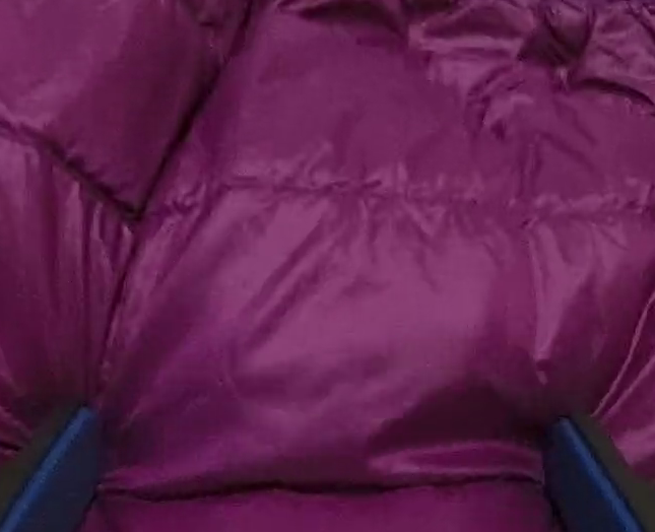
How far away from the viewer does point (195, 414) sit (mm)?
97

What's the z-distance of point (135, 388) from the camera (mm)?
101

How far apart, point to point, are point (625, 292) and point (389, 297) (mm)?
49

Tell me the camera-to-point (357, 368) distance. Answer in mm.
99

